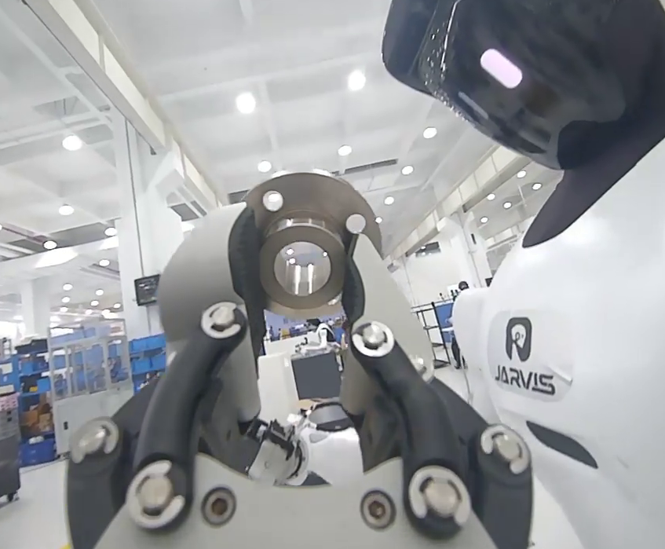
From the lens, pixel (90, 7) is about 308 cm away.
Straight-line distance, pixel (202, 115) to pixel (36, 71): 199 cm.
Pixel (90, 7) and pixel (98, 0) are 12 cm apart.
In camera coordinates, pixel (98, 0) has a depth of 303 cm.
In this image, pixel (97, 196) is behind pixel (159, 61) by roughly 189 cm.
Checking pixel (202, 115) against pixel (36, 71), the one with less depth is pixel (36, 71).
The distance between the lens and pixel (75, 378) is 502 cm.
